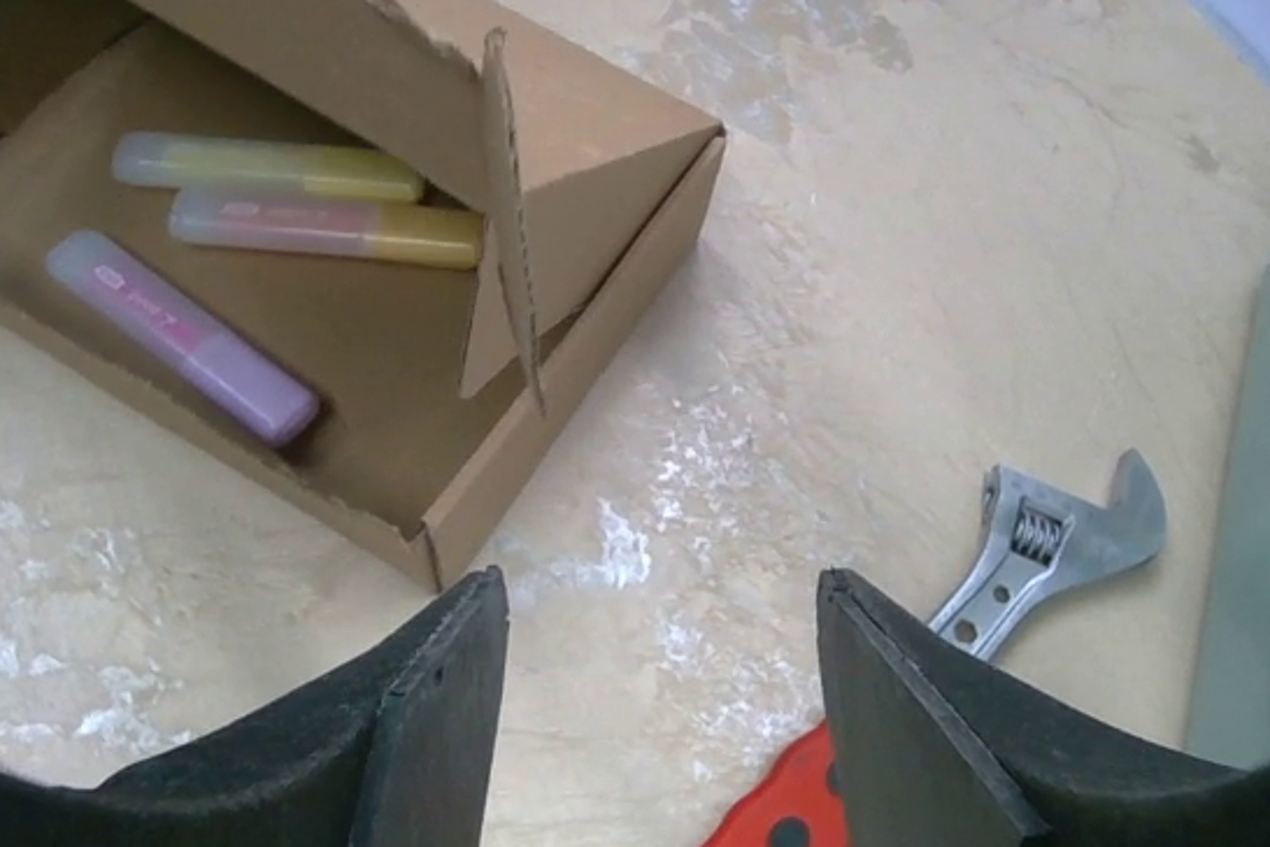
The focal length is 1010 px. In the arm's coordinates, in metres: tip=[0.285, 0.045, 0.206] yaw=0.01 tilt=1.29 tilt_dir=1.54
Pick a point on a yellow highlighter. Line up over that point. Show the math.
Yellow highlighter: pixel (161, 159)
Spot straight below the gripper: (577, 754)
Offset right in the image ~ -0.167 m
Offset up in the image ~ 0.208 m
Image right, in the arm's axes = (cos(yaw), sin(yaw)) = (cos(0.01), sin(0.01)) = (1.000, 0.010)
Image up, in the arm's axes = (-sin(yaw), cos(yaw)) = (-0.010, 1.000)
Move = offset right * image right + offset up * image up = -0.167 * (1.000, 0.010) + 0.208 * (-0.010, 1.000) = (-0.169, 0.206) m
New position = tip + move = (0.285, 0.045) + (-0.169, 0.206) = (0.116, 0.251) m
Distance to move = sqrt((-0.169)**2 + 0.206**2) = 0.266 m
Lined up before moving (within 0.02 m)? 0.266 >= 0.02, so no
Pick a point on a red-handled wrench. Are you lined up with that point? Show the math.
Red-handled wrench: pixel (1059, 543)
Spot straight below the gripper: (577, 754)
Offset right in the image ~ 0.172 m
Offset up in the image ~ 0.074 m
Image right, in the arm's axes = (cos(yaw), sin(yaw)) = (cos(0.01), sin(0.01)) = (1.000, 0.010)
Image up, in the arm's axes = (-sin(yaw), cos(yaw)) = (-0.010, 1.000)
Move = offset right * image right + offset up * image up = 0.172 * (1.000, 0.010) + 0.074 * (-0.010, 1.000) = (0.171, 0.076) m
New position = tip + move = (0.285, 0.045) + (0.171, 0.076) = (0.456, 0.121) m
Distance to move = sqrt(0.171**2 + 0.076**2) = 0.187 m
Lined up (within 0.02 m)? 0.187 >= 0.02, so no
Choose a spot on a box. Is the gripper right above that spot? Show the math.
Box: pixel (161, 1)
Spot straight below the gripper: (577, 754)
Offset right in the image ~ -0.108 m
Offset up in the image ~ 0.134 m
Image right, in the arm's axes = (cos(yaw), sin(yaw)) = (cos(0.01), sin(0.01)) = (1.000, 0.010)
Image up, in the arm's axes = (-sin(yaw), cos(yaw)) = (-0.010, 1.000)
Move = offset right * image right + offset up * image up = -0.108 * (1.000, 0.010) + 0.134 * (-0.010, 1.000) = (-0.109, 0.133) m
New position = tip + move = (0.285, 0.045) + (-0.109, 0.133) = (0.176, 0.178) m
Distance to move = sqrt((-0.109)**2 + 0.133**2) = 0.172 m
Lined up (within 0.02 m)? 0.172 >= 0.02, so no
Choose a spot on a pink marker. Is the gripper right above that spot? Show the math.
Pink marker: pixel (161, 319)
Spot straight below the gripper: (577, 754)
Offset right in the image ~ -0.153 m
Offset up in the image ~ 0.141 m
Image right, in the arm's axes = (cos(yaw), sin(yaw)) = (cos(0.01), sin(0.01)) = (1.000, 0.010)
Image up, in the arm's axes = (-sin(yaw), cos(yaw)) = (-0.010, 1.000)
Move = offset right * image right + offset up * image up = -0.153 * (1.000, 0.010) + 0.141 * (-0.010, 1.000) = (-0.154, 0.139) m
New position = tip + move = (0.285, 0.045) + (-0.154, 0.139) = (0.131, 0.184) m
Distance to move = sqrt((-0.154)**2 + 0.139**2) = 0.207 m
Lined up (within 0.02 m)? 0.207 >= 0.02, so no
